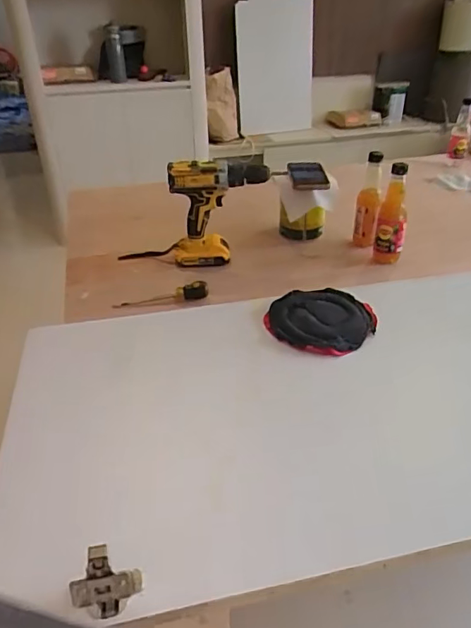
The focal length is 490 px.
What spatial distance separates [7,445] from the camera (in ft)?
2.764

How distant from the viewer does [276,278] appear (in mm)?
985

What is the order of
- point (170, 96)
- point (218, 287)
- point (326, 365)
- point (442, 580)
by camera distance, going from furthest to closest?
point (170, 96), point (442, 580), point (218, 287), point (326, 365)

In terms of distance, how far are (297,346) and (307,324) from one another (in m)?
0.046

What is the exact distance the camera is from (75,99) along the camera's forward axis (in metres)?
2.615

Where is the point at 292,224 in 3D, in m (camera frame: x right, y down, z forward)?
(0.124, -0.194, 1.074)

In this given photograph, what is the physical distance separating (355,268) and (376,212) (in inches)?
4.92

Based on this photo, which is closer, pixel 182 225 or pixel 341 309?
pixel 341 309

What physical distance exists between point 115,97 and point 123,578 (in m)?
2.678

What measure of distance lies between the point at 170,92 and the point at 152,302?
2.075 m

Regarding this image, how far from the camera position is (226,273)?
1.006 meters

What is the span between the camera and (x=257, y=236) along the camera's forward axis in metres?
1.160

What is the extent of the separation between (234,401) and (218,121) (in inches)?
90.81

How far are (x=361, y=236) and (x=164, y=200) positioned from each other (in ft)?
2.073

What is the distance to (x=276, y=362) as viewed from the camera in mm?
764

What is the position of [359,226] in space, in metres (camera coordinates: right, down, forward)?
(0.266, -0.187, 1.060)

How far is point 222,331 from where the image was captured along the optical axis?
2.668 feet

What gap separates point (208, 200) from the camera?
37.72 inches

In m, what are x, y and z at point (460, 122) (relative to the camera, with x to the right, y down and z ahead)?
(0.673, -0.573, 1.478)

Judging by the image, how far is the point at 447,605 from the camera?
113.9 cm

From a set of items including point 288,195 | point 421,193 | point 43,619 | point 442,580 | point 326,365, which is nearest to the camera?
point 43,619

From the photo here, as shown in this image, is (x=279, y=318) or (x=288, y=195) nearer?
(x=279, y=318)

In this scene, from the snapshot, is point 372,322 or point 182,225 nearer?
point 372,322
